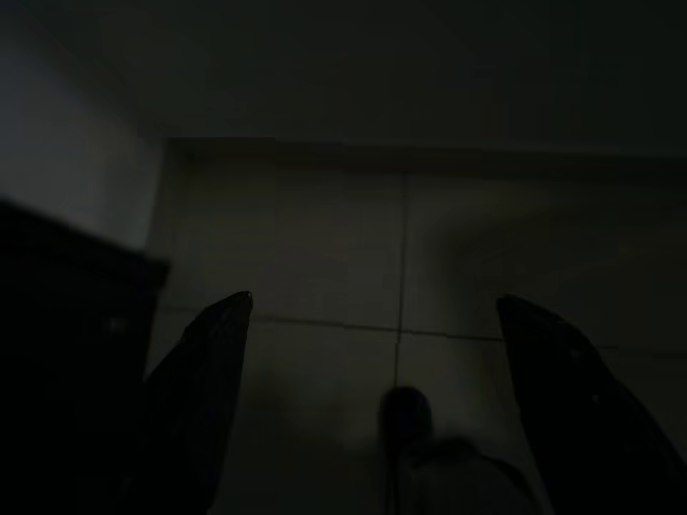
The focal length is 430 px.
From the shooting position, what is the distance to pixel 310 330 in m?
0.66

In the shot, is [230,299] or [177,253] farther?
[177,253]

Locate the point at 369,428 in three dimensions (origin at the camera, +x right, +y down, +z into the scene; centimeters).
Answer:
(3.8, 24.7, 62.3)

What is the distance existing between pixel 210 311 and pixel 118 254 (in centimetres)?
55.9

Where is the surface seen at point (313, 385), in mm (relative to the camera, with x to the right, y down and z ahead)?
(-44, 190, 643)

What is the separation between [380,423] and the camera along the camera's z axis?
626 millimetres

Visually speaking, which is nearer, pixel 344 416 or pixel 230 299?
pixel 230 299

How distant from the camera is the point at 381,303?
26.16 inches

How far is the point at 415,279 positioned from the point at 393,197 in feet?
0.46

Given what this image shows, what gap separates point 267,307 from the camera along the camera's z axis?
68.0cm

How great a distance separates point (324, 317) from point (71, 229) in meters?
0.36

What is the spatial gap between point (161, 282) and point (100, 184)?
0.668 feet

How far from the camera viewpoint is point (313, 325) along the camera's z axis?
66.5 centimetres

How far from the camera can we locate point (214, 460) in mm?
75

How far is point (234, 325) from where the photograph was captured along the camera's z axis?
9.4 cm

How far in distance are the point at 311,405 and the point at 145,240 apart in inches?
13.74

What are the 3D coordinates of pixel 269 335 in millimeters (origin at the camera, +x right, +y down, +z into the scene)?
(-114, 119, 668)

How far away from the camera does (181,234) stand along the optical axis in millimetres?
726

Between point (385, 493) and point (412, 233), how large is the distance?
38.5 cm

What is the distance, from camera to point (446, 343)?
2.099 ft

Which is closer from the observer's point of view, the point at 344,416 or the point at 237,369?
the point at 237,369
